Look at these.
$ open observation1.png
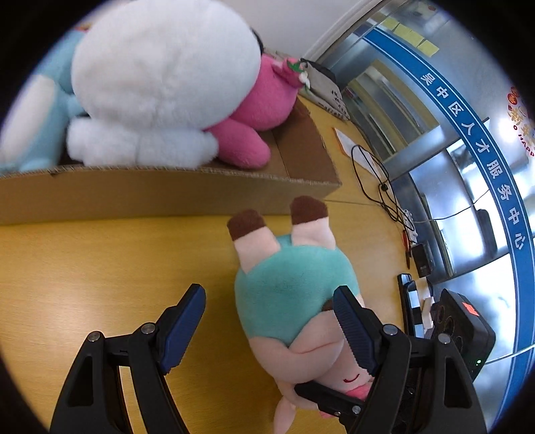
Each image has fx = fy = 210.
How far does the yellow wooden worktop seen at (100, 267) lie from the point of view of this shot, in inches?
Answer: 5 inches
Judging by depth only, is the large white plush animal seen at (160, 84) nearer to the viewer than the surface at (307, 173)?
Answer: yes
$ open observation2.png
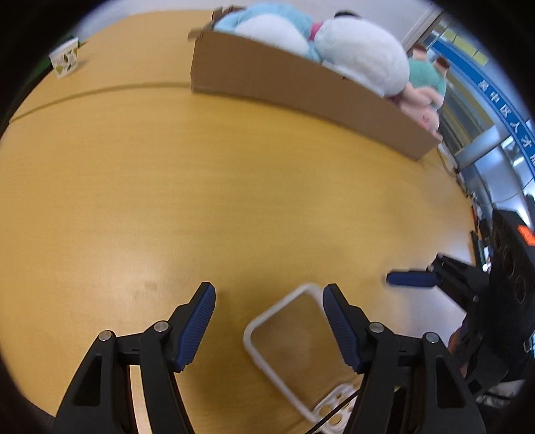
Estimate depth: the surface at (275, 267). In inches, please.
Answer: 6 inches
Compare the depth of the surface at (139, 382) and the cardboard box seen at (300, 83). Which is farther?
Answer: the cardboard box seen at (300, 83)
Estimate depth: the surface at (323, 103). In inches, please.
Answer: 9 inches
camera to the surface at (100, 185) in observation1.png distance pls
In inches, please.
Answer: 4 inches
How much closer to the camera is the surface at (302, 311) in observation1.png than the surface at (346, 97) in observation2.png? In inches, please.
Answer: 3 inches
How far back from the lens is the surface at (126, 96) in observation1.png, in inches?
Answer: 3 inches
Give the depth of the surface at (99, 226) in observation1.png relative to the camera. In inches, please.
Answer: 6 inches
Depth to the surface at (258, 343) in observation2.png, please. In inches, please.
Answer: 5 inches
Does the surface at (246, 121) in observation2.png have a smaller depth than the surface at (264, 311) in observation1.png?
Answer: no
